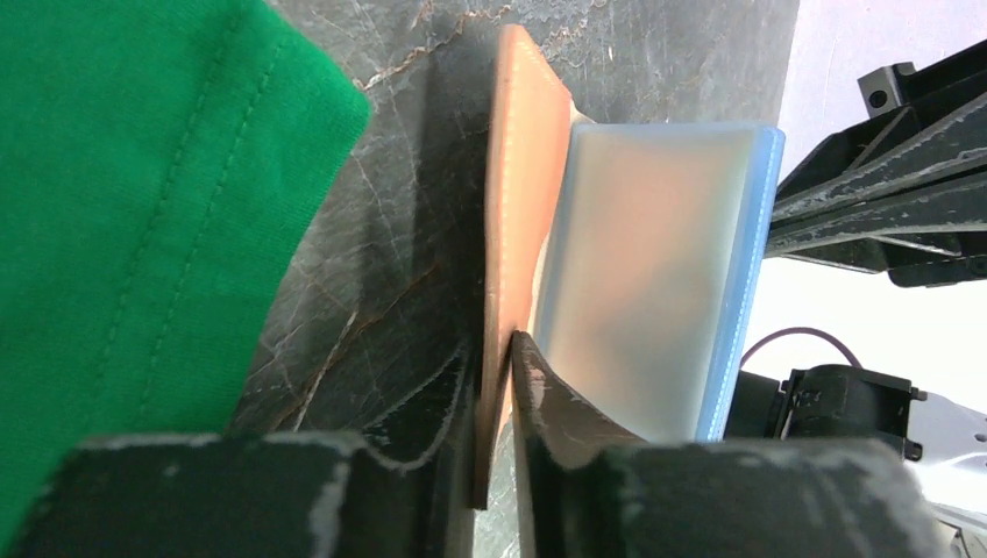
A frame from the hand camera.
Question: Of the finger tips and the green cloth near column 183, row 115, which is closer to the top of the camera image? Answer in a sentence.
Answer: The green cloth near column 183, row 115 is nearer the top of the camera image than the finger tips.

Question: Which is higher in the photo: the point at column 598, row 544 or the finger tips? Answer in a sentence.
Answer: In the photo, the finger tips appear higher than the point at column 598, row 544.

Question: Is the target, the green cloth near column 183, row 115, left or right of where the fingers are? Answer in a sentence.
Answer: Measured against the claw, the green cloth lies left.

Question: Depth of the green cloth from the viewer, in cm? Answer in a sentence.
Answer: Measured from the camera, the green cloth is 6.8 cm away.

